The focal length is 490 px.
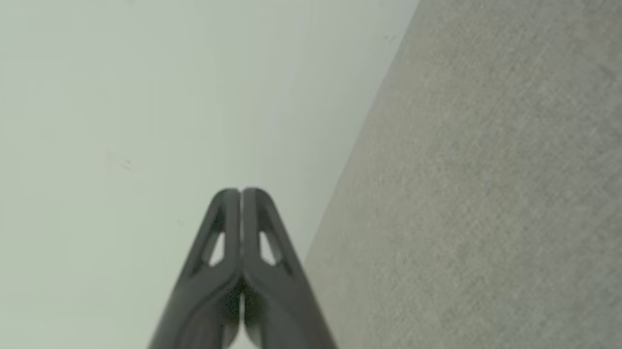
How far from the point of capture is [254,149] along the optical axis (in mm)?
703

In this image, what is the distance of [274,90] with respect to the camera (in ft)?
2.138

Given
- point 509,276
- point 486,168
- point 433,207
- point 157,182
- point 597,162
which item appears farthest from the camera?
point 157,182

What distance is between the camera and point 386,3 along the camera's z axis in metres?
0.599

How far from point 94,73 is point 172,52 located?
0.370 ft

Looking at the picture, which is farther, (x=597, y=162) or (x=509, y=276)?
(x=509, y=276)

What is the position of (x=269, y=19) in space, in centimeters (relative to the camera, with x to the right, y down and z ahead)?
(-5.3, -19.4, 59.5)

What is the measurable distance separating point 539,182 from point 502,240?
3.2 centimetres

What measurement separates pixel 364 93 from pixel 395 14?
0.108 meters

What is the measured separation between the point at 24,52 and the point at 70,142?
143 millimetres

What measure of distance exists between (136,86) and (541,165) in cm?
54.1

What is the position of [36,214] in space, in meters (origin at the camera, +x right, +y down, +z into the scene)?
(-0.456, 0.066, 0.741)

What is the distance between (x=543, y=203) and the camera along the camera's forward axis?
212mm

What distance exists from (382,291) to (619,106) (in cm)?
18.8

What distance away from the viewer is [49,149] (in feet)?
2.207

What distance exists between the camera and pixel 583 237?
191 mm

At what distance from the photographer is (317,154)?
2.353 ft

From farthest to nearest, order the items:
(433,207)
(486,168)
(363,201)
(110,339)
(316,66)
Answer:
(110,339)
(316,66)
(363,201)
(433,207)
(486,168)

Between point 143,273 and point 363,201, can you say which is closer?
point 363,201

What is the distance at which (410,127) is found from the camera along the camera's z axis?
341mm

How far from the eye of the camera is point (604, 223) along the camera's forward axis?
184 millimetres

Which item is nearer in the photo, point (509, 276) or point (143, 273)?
point (509, 276)

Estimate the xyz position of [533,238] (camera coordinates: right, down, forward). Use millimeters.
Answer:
(91, 26, 214)
